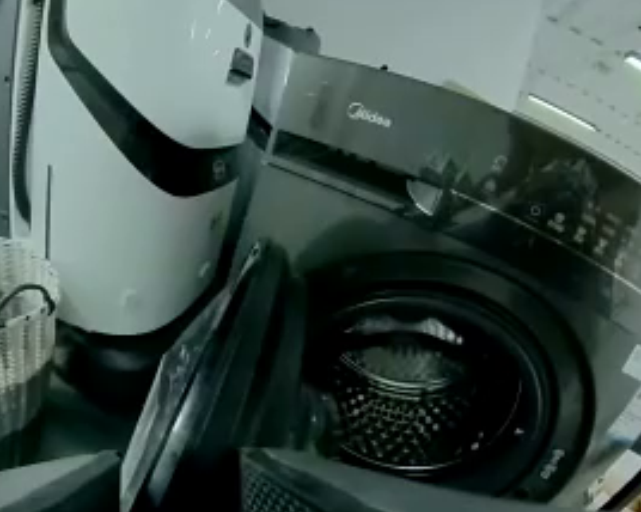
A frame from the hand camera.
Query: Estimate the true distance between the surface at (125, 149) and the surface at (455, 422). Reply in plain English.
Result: Straight-line distance, the surface at (125, 149) to the surface at (455, 422): 69.5 cm.
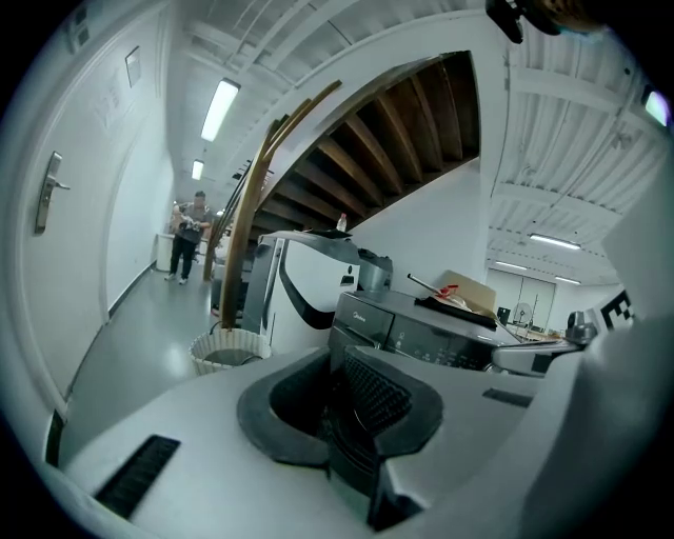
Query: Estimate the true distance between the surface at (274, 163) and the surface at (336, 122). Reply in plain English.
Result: Straight-line distance, the surface at (274, 163) to the surface at (336, 122): 89.3 cm.
